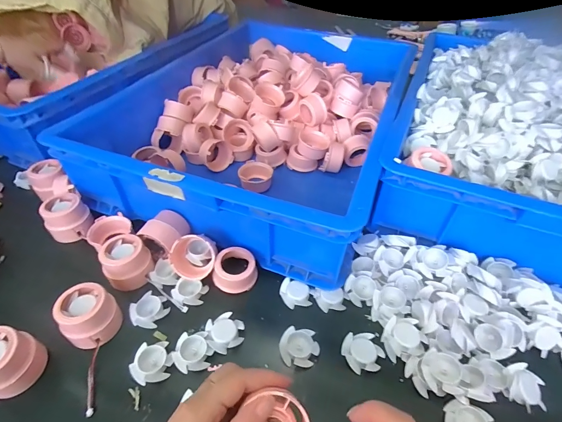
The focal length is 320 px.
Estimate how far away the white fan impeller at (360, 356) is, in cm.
33.8
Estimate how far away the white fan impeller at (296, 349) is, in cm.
34.0
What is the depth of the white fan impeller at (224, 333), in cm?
35.2
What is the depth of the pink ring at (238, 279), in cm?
40.2
